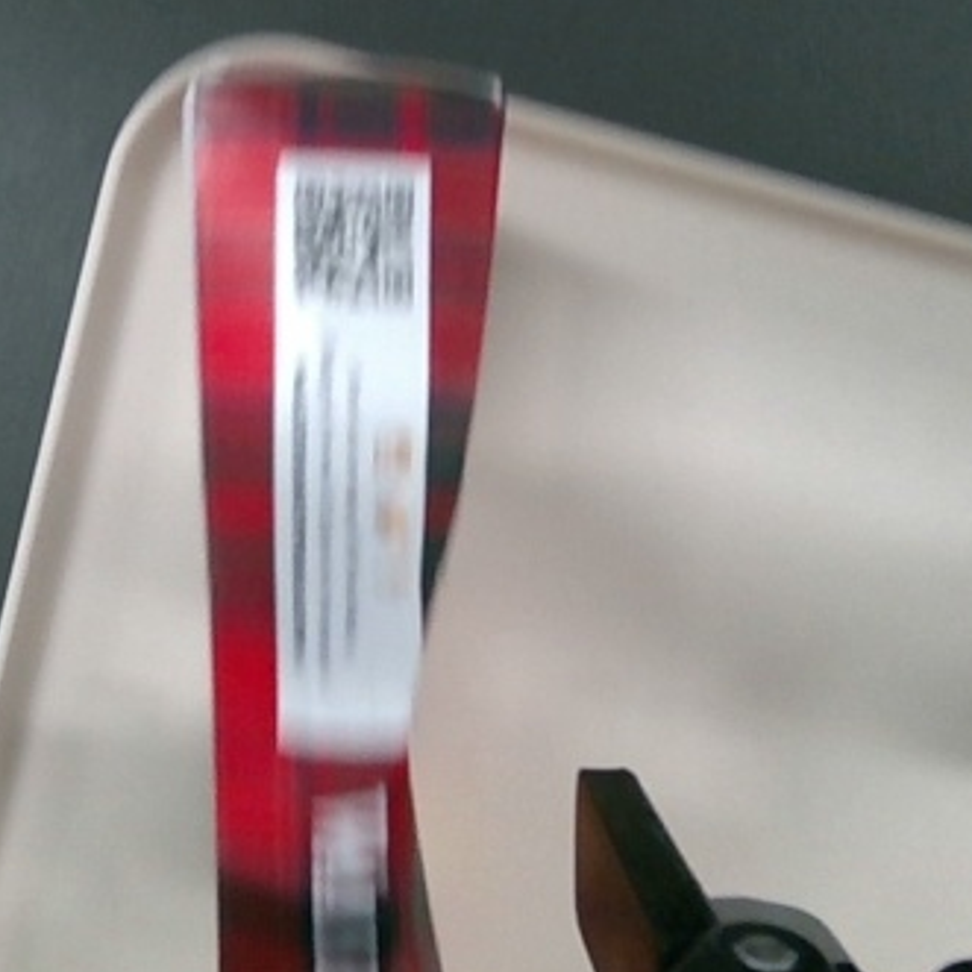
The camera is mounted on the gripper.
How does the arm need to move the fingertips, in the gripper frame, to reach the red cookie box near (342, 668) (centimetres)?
Right 1.5 centimetres / up 2.7 centimetres / back 2.5 centimetres.

